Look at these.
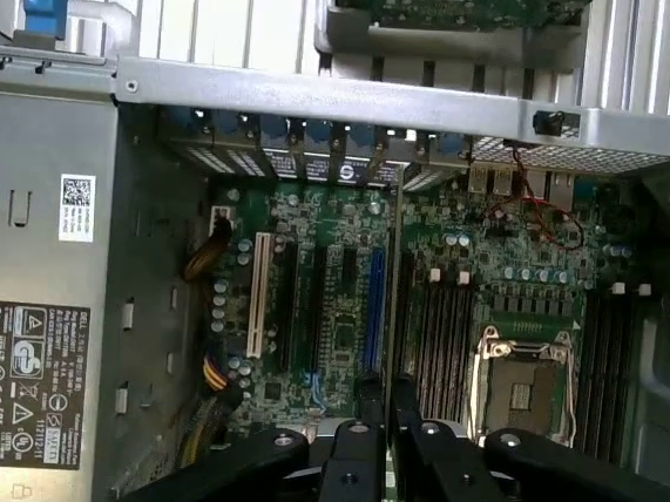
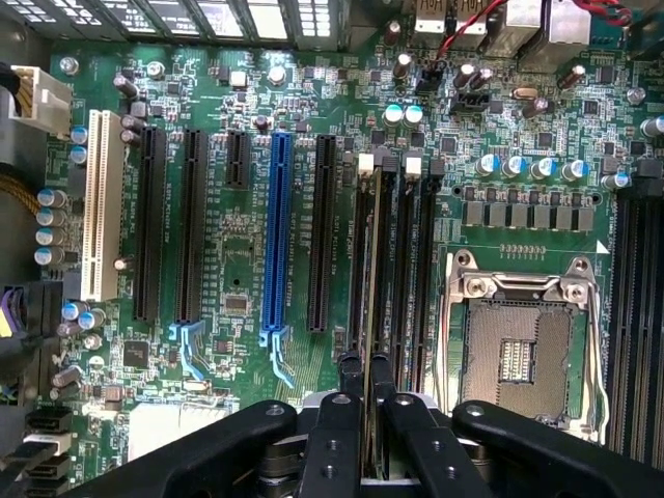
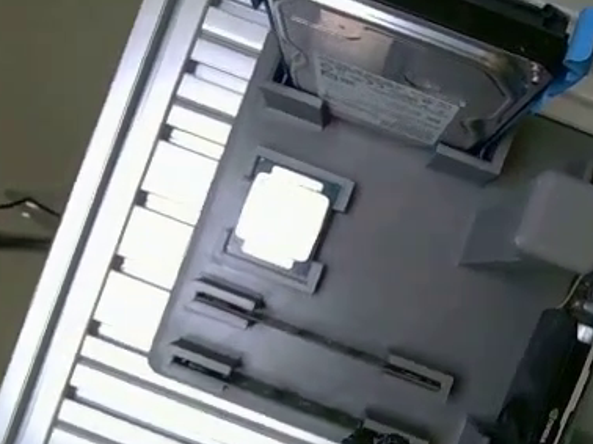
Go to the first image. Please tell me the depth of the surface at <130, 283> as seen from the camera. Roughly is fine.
205mm
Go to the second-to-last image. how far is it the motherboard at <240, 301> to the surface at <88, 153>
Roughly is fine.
94mm
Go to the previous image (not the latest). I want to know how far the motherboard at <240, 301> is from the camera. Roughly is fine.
195mm
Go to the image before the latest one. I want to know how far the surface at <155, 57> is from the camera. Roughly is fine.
194mm
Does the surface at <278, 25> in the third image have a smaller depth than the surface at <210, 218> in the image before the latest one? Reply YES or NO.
NO
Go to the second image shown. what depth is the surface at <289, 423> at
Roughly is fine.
99mm
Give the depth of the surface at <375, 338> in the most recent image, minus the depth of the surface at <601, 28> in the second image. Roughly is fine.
149mm
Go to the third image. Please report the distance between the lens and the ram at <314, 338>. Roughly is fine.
334mm
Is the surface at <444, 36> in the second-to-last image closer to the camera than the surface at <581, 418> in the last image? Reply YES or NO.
YES
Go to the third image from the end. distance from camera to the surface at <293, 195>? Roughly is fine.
328mm
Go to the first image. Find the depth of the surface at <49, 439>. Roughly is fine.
181mm
